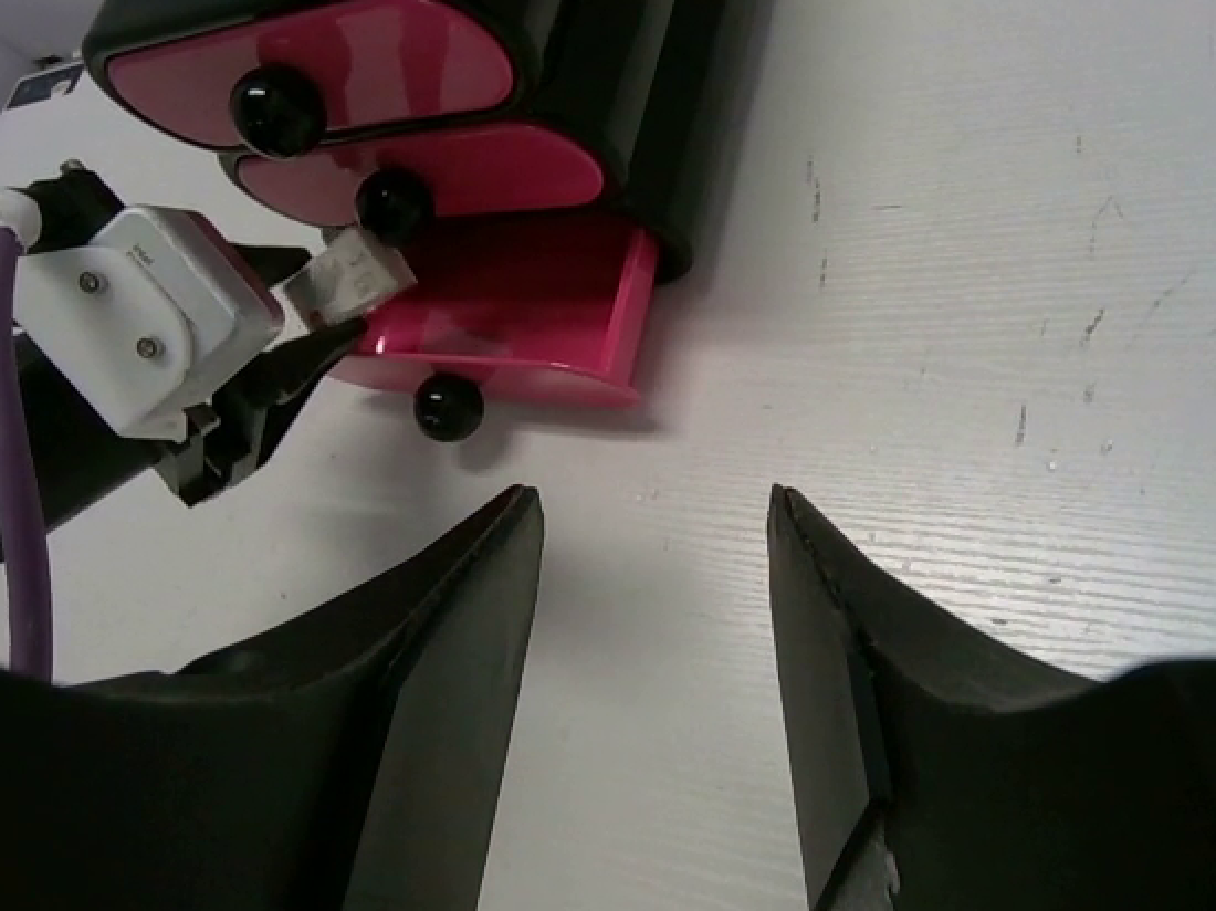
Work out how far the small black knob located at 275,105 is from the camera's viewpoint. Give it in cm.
28.9
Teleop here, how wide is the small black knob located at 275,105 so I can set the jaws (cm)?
3.1
